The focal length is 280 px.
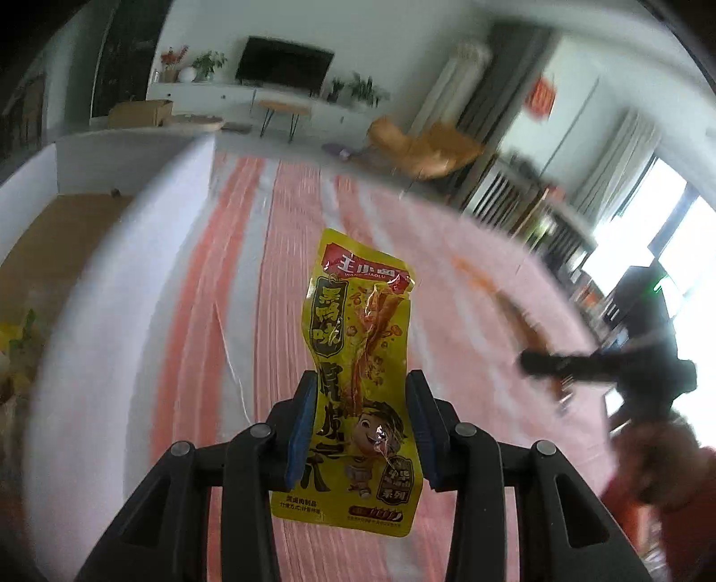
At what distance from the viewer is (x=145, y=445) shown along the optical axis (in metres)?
0.132

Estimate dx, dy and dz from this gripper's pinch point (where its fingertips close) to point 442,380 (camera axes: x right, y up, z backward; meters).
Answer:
(0.088, -0.043, -0.154)

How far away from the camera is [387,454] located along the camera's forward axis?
3.88 inches

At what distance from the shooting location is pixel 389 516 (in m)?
0.088

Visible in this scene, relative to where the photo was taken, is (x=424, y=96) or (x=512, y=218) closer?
(x=512, y=218)

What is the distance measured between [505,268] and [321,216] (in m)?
0.440

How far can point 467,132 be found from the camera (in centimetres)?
206.4

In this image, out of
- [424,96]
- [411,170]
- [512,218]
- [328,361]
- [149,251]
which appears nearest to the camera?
[328,361]

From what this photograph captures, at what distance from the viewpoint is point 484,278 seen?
49.1 cm

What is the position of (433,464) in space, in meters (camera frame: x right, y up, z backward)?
(0.021, -0.045, -0.069)

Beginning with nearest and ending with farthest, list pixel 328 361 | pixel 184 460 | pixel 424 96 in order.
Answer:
pixel 184 460 < pixel 328 361 < pixel 424 96

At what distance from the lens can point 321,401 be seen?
0.109 metres

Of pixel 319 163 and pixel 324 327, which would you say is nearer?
pixel 324 327

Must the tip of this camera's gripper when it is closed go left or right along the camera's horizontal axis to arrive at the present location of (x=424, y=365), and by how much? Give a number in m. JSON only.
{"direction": "right", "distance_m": 0.067}

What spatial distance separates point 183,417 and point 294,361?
107mm

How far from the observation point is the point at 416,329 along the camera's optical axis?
1.045ft

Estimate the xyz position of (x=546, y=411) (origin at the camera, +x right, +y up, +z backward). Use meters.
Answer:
(0.270, -0.150, -0.318)

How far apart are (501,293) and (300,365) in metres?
0.416

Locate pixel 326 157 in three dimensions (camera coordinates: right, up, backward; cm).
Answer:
(-29.5, 123.3, -200.6)

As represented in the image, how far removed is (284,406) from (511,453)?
77mm

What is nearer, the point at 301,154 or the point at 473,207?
the point at 301,154

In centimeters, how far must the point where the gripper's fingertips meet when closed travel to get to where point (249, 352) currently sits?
13.1

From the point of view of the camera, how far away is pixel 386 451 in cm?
9.9

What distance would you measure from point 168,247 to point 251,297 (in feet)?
0.326

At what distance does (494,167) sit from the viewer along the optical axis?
1969mm

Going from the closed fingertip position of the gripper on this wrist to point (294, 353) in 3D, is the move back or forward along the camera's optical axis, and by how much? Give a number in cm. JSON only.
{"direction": "forward", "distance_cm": 10.7}

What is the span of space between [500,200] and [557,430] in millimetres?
2154
